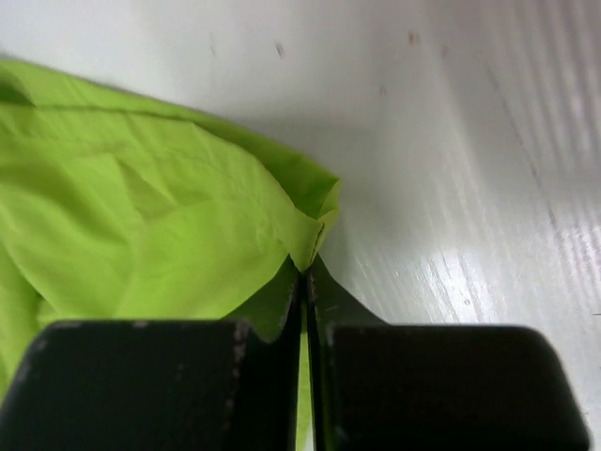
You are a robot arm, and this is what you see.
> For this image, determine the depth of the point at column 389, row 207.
0.17 meters.
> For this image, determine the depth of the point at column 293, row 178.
0.18 meters.
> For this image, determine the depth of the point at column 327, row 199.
0.17 meters.
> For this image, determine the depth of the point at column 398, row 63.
0.15 meters.
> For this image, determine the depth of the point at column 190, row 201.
0.20 meters.
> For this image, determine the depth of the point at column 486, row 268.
0.17 meters.
